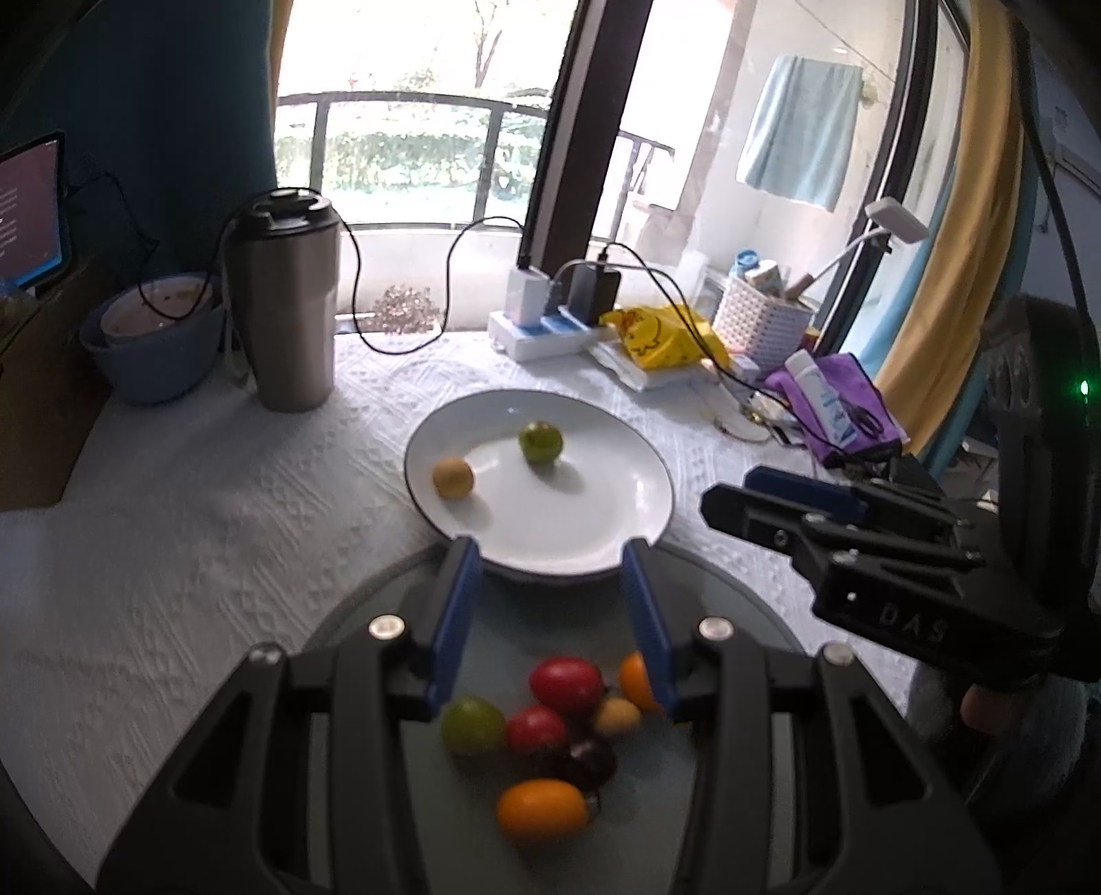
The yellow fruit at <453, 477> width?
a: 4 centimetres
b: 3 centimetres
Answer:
b
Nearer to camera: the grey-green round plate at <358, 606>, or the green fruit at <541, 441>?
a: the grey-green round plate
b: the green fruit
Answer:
a
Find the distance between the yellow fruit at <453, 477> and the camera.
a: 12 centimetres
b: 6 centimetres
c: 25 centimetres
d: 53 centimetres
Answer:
c
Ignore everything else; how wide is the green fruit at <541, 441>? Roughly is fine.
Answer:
3 centimetres.
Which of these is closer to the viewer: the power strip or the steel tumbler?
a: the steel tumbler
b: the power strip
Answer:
a
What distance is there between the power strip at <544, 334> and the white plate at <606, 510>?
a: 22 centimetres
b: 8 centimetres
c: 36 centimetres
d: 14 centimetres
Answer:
a
